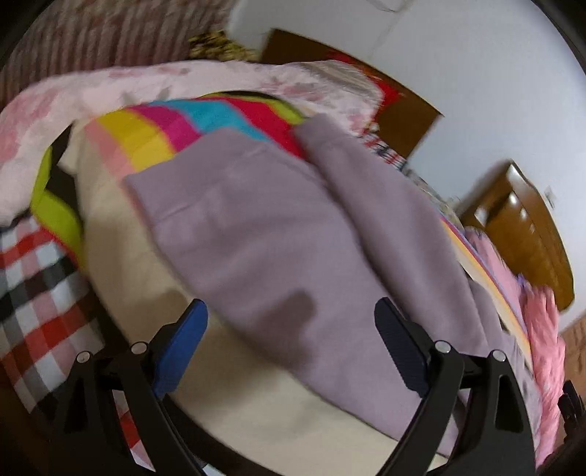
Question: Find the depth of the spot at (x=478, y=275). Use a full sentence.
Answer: The spot at (x=478, y=275) has a depth from the camera of 13.7 in.

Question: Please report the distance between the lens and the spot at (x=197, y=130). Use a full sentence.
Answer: By my estimate, the spot at (x=197, y=130) is 8.0 in from the camera.

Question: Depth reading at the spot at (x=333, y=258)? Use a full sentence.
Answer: From where the picture was taken, the spot at (x=333, y=258) is about 6.8 in away.

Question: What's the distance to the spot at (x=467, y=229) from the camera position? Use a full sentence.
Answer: The camera sees the spot at (x=467, y=229) at a depth of 47.7 in.

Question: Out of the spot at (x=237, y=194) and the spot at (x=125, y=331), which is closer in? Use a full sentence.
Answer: Comparing the spot at (x=237, y=194) and the spot at (x=125, y=331), the smaller distance from the camera belongs to the spot at (x=125, y=331).

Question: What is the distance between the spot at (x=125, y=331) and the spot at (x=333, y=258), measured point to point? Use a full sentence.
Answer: The segment joining the spot at (x=125, y=331) and the spot at (x=333, y=258) has a length of 6.1 in.

